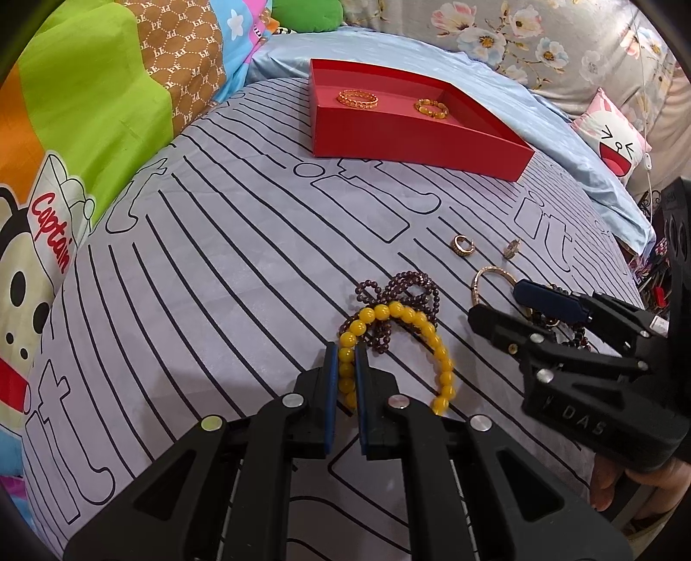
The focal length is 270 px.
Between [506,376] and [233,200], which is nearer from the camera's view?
[506,376]

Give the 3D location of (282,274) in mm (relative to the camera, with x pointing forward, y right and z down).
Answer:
(147, -35, -3)

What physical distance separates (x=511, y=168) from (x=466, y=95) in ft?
0.574

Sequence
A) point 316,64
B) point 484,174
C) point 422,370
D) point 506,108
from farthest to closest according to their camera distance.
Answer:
point 506,108, point 316,64, point 484,174, point 422,370

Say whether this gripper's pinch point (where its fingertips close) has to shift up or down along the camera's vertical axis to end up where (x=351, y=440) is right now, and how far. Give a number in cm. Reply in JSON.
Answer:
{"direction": "down", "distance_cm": 3.8}

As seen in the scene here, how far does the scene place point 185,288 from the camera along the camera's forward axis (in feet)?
0.434

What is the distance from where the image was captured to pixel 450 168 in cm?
23.7

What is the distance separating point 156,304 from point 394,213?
0.549 ft

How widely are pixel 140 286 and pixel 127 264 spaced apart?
25mm

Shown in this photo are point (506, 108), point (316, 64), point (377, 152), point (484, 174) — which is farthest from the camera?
point (506, 108)

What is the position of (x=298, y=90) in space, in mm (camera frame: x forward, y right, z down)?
(314, -69, -279)

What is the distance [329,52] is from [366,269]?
0.484 m

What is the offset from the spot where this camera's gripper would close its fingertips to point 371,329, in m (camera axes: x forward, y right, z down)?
(0.004, 0.014, -0.009)

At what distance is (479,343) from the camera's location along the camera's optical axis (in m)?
0.142

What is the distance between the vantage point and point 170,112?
199mm

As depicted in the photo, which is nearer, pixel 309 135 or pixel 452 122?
pixel 309 135

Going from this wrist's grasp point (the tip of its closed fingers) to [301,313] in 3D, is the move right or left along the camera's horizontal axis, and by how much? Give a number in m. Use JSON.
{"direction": "left", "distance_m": 0.023}

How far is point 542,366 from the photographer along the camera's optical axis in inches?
3.33

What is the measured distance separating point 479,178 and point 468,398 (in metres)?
0.221

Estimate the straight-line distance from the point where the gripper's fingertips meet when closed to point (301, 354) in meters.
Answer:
0.022

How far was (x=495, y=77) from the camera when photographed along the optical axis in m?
0.708

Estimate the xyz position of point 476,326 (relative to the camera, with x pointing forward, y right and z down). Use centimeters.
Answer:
(13.8, 7.5, 2.6)

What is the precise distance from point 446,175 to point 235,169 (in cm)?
19.1

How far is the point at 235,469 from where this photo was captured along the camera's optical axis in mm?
61

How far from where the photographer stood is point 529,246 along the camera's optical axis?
197mm

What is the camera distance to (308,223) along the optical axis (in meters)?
0.169
